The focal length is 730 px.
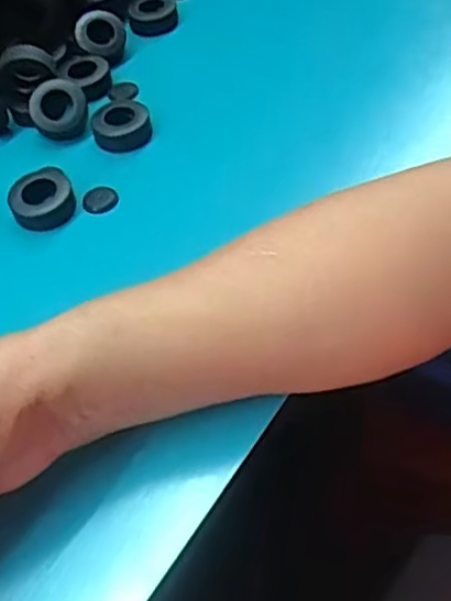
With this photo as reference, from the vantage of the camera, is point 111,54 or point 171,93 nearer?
point 111,54

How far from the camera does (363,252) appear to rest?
30.1cm

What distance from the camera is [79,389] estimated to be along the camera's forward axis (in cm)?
28.1

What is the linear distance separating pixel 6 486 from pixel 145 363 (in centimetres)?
7.5

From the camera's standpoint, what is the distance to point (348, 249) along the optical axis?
300 mm

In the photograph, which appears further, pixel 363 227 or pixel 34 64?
pixel 34 64

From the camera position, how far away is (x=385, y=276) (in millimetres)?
303

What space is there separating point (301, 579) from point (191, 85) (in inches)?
17.57

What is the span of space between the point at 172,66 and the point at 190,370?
0.463 metres

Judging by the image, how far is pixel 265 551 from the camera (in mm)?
521

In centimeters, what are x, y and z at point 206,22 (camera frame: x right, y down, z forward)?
(-1.8, -26.3, 67.1)

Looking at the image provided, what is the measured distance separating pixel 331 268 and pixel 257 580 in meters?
0.299

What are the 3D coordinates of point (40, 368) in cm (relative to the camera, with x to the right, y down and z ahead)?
(-7.1, 2.6, 27.6)

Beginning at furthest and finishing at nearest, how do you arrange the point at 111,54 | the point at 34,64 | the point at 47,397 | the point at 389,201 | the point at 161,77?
the point at 161,77
the point at 111,54
the point at 34,64
the point at 389,201
the point at 47,397

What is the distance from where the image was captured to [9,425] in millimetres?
270

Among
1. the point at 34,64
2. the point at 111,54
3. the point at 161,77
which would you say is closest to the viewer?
the point at 34,64

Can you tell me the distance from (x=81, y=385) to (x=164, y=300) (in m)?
0.048

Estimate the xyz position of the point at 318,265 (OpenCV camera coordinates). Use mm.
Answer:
(38, -15, 300)

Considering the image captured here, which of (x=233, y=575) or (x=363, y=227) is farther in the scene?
(x=233, y=575)

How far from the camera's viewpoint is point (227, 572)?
20.14 inches

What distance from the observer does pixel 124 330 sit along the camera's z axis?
0.288 m

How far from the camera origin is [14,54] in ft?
1.574
